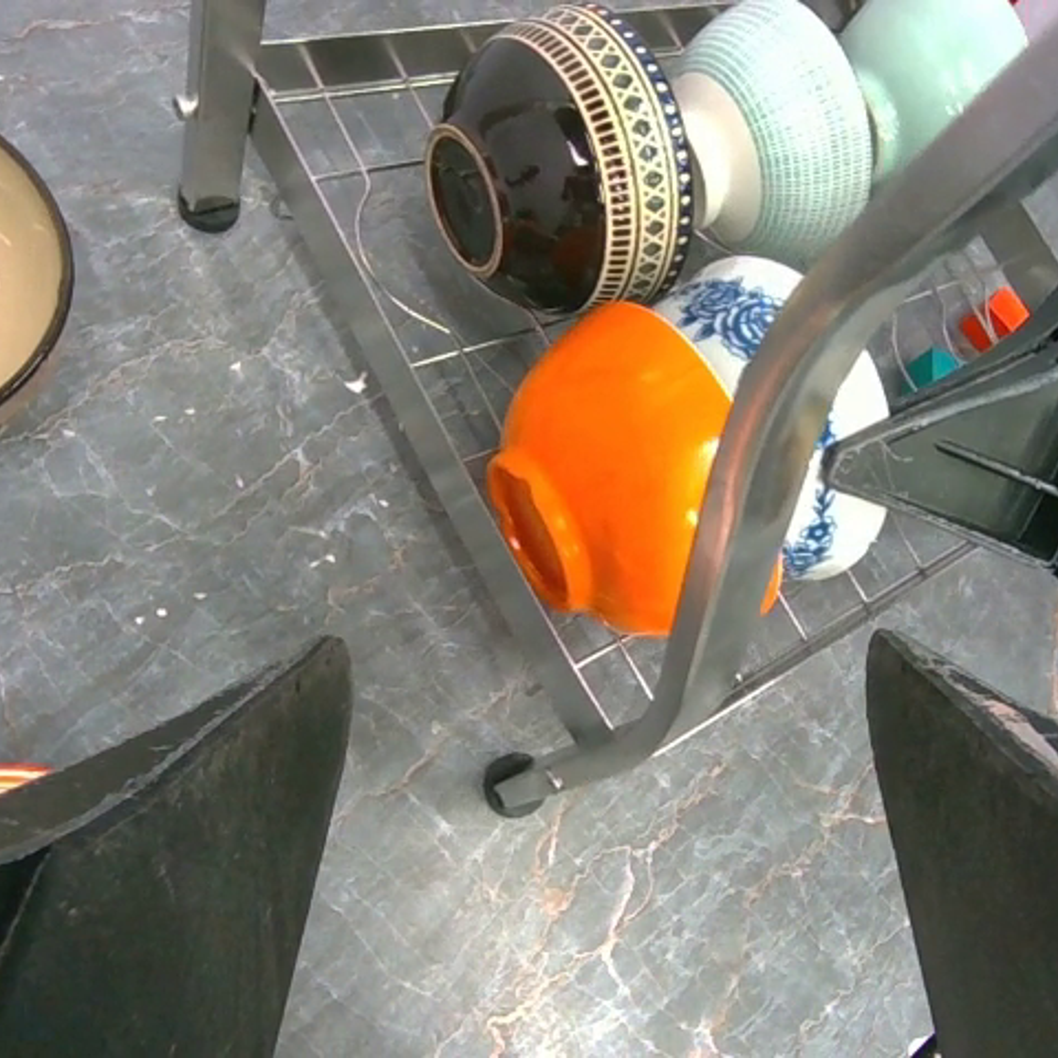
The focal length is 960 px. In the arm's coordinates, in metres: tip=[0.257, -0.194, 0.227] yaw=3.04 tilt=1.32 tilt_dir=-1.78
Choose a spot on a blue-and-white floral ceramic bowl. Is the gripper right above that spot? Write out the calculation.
Blue-and-white floral ceramic bowl: at (721, 307)
Where the gripper would land: (358, 814)
Gap right in the picture ≈ 0.074 m
Gap up in the picture ≈ 0.143 m
Picture right, in the arm's axes = (cos(yaw), sin(yaw)) = (cos(3.04), sin(3.04)) = (-0.995, 0.101)
Picture up, in the arm's axes = (-sin(yaw), cos(yaw)) = (-0.101, -0.995)
Move = gap right × picture right + gap up × picture up = 0.074 × (-0.995, 0.101) + 0.143 × (-0.101, -0.995) = (-0.088, -0.135) m
Goal = tip + move = (0.257, -0.194) + (-0.088, -0.135) = (0.169, -0.329) m
Length of the move = √((-0.088)² + (-0.135)²) = 0.161 m
Lined up (within 0.02 m)? 0.161 ≥ 0.02, so no
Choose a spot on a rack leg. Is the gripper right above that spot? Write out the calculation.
Rack leg: at (208, 188)
Where the gripper would land: (358, 814)
Gap right in the picture ≈ -0.087 m
Gap up in the picture ≈ 0.228 m
Picture right, in the arm's axes = (cos(yaw), sin(yaw)) = (cos(3.04), sin(3.04)) = (-0.995, 0.101)
Picture up, in the arm's axes = (-sin(yaw), cos(yaw)) = (-0.101, -0.995)
Move = gap right × picture right + gap up × picture up = -0.087 × (-0.995, 0.101) + 0.228 × (-0.101, -0.995) = (0.064, -0.236) m
Goal = tip + move = (0.257, -0.194) + (0.064, -0.236) = (0.321, -0.430) m
Length of the move = √(0.064² + (-0.236)²) = 0.245 m
Lined up (within 0.02 m)? 0.245 ≥ 0.02, so no
